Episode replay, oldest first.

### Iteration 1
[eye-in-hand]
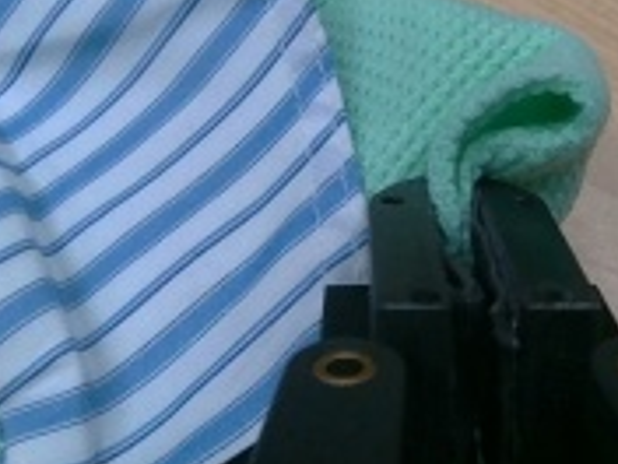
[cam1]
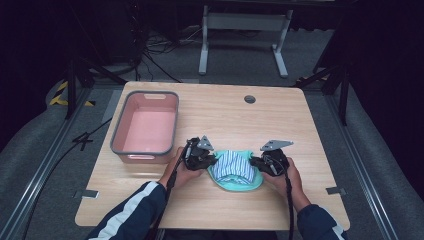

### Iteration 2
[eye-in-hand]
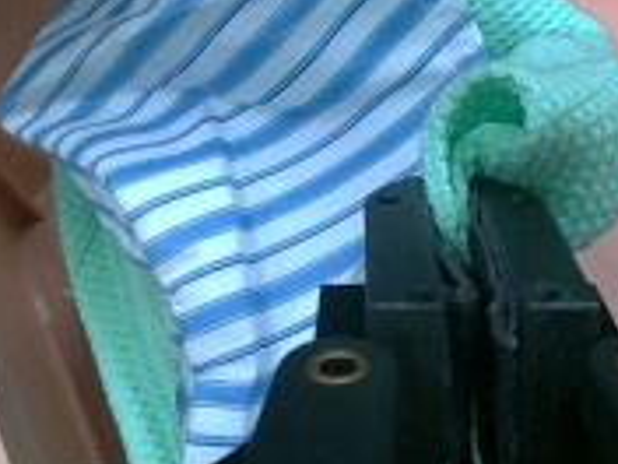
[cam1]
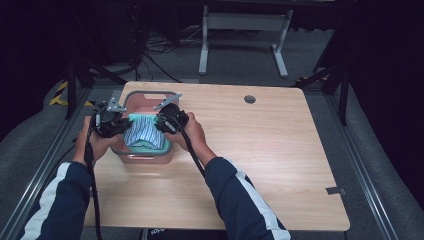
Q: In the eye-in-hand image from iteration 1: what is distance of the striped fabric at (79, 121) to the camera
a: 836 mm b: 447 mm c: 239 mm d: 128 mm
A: d
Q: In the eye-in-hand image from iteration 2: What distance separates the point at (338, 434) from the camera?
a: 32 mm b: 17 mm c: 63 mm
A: c
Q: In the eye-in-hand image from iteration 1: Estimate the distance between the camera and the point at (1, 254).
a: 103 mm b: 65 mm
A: a
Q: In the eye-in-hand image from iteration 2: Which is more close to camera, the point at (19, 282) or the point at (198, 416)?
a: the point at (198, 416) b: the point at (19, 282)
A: a
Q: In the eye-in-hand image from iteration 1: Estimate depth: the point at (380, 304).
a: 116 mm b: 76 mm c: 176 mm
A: b
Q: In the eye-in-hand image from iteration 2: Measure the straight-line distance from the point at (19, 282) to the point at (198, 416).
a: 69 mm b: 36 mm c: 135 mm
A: c
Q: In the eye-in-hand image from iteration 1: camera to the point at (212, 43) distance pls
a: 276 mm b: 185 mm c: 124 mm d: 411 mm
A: c
